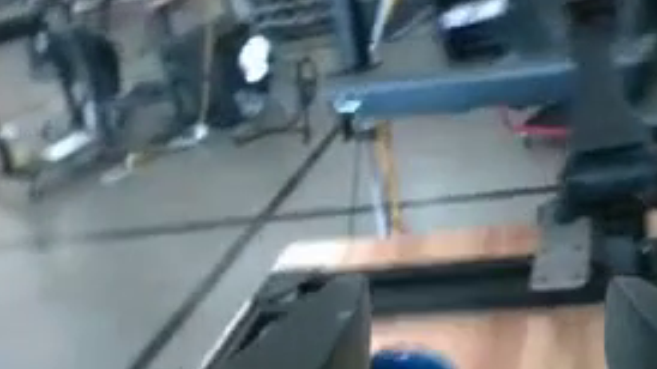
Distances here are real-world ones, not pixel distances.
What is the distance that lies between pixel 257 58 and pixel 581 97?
3.546 m

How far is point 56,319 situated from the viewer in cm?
295.6

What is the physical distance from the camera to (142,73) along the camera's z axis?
417.8cm

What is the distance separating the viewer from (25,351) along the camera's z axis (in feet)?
9.190

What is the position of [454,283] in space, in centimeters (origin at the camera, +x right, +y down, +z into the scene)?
(12.9, 10.0, 77.8)

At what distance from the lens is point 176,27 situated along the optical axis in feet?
13.422

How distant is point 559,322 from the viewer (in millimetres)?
684

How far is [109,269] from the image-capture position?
129.15 inches

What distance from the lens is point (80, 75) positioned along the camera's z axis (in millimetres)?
4195

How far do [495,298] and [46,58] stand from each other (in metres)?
3.845

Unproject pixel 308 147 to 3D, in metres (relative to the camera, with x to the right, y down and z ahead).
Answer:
(-0.090, -0.189, 3.990)

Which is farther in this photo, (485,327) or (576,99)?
(485,327)

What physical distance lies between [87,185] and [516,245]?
383.0 cm

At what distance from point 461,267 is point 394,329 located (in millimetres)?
103

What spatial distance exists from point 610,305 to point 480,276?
0.687 meters

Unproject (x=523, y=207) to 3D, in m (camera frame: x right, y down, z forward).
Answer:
(0.732, 0.085, 2.832)

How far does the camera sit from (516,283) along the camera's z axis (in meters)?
0.746

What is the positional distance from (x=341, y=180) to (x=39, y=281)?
1317mm

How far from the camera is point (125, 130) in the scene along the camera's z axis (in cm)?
426.8
